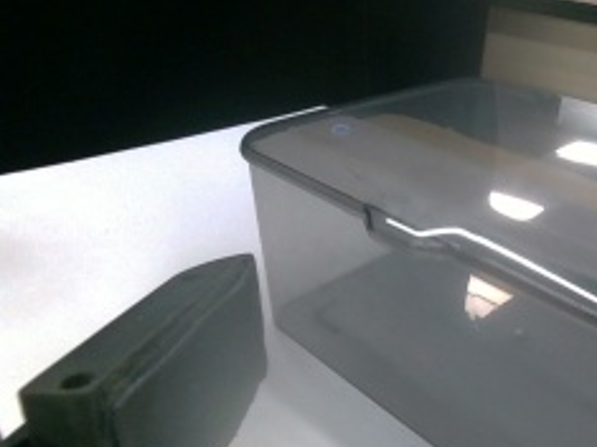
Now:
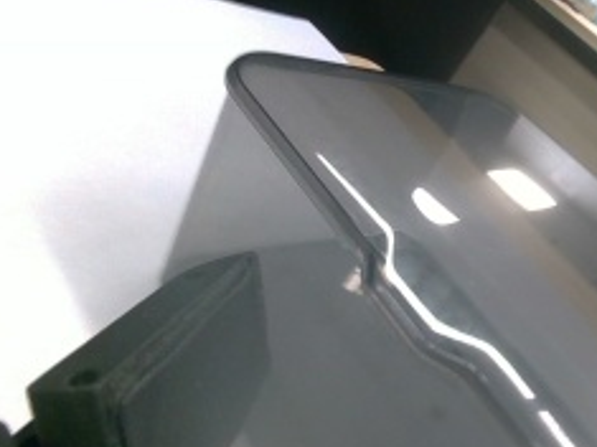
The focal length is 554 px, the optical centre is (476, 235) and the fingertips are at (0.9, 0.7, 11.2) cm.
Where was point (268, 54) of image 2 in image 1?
[264, 126]
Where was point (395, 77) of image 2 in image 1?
[381, 99]
